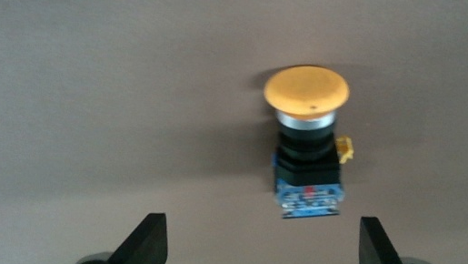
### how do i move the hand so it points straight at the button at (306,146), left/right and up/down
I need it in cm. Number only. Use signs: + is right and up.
(+2.1, +4.1)

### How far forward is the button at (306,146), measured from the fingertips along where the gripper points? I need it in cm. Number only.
1.2

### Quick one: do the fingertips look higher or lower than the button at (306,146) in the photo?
lower

